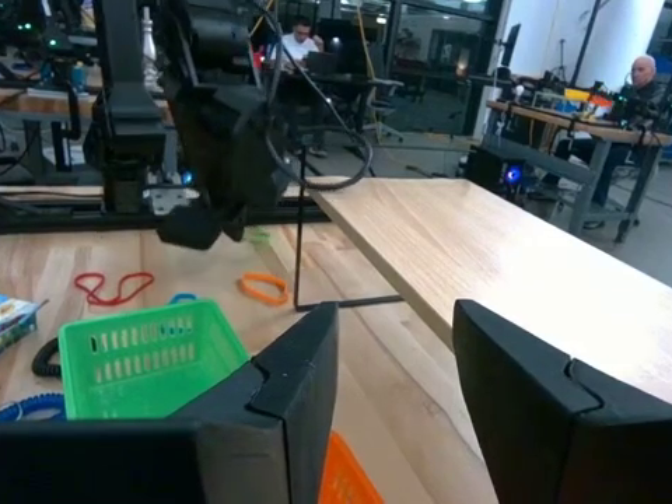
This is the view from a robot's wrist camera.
[request] So is the green tray at pixel [146, 357] left of the fingers, or right of them?
[reply] left
[request] Horizontal and vertical move so the jaws point at the orange tray at pixel [345, 482], in millimeters?
[reply] 21 to the left, then 158 down
[request] Up or down from the gripper's aim in the wrist cam: how far to the green tray at pixel [146, 357], in millimeters?
[reply] 152 down
[request] Measured only along the gripper's pointing direction, how far away from the fingertips is the orange tray at pixel [345, 482], in millimeters?
[reply] 98
